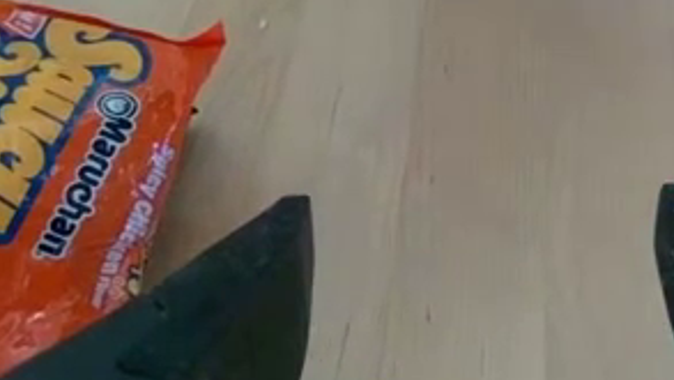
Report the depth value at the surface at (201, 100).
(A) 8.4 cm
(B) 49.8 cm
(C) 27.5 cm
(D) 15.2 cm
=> C
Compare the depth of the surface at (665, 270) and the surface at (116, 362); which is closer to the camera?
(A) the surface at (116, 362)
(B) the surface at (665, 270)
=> A
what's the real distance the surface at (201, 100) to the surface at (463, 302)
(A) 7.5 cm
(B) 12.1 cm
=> B
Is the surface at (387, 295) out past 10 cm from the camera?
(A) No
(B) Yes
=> B
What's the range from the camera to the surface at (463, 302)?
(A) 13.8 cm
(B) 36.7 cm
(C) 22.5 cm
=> C
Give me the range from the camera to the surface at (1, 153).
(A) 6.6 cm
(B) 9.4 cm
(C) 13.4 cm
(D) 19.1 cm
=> D
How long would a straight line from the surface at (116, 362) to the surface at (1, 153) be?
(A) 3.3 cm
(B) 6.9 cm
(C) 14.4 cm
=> C
